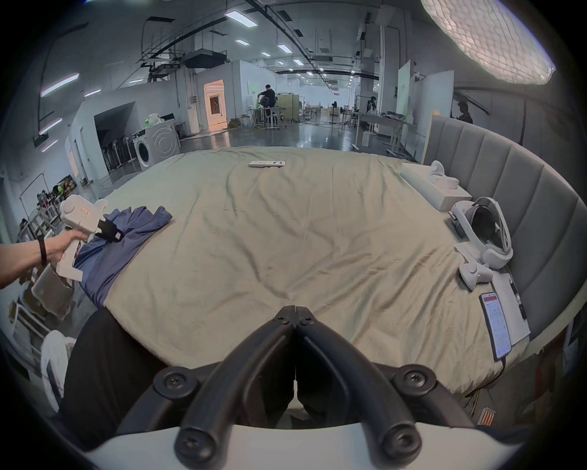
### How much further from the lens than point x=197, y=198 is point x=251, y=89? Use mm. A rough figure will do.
around 4689 mm

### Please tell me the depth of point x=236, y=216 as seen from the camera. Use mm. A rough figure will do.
around 431 mm

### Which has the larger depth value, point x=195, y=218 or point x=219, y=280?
point x=195, y=218

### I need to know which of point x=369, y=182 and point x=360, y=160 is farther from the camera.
point x=360, y=160

